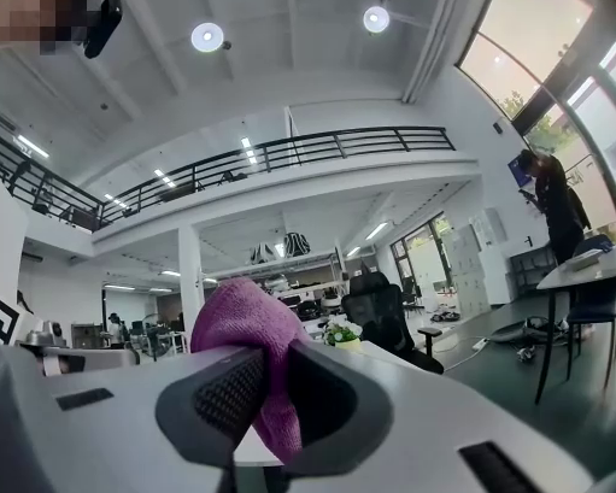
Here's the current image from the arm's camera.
Input: Estimate the distance between the camera and the cloth at (241, 320). Measure in m. Leave out the unit.
Output: 0.09
Input: Is the spot at pixel (422, 125) in front of the spot at pixel (175, 229), as seen from the camera?
Output: No
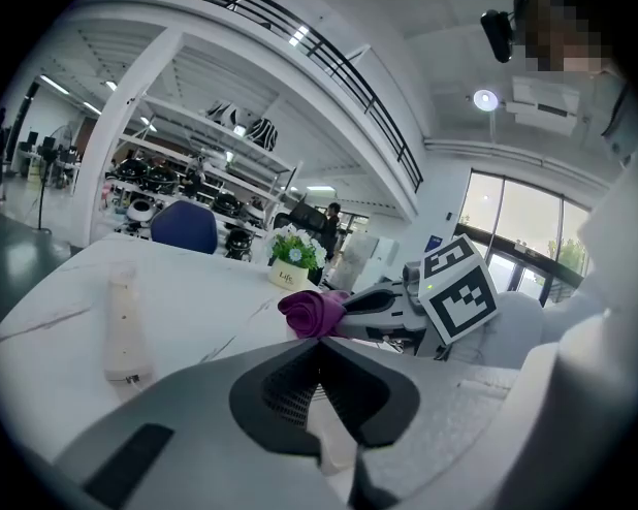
Input: Estimate the distance between the camera and the cloth at (313, 311). Measure in m. Leave out the unit.
Output: 0.18
Input: Is the spot at pixel (374, 195) in front of the spot at pixel (311, 241), as seen from the camera?
Output: No
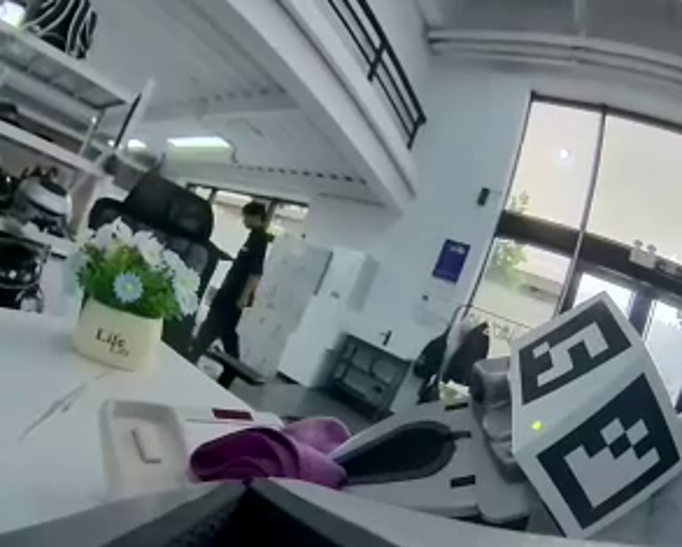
Input: Estimate the distance between the camera and the phone at (145, 443). Measure in m. Leave out the unit.
Output: 0.18
Input: Is the spot at pixel (492, 124) in front of the spot at pixel (275, 510), as seen from the camera?
Output: No
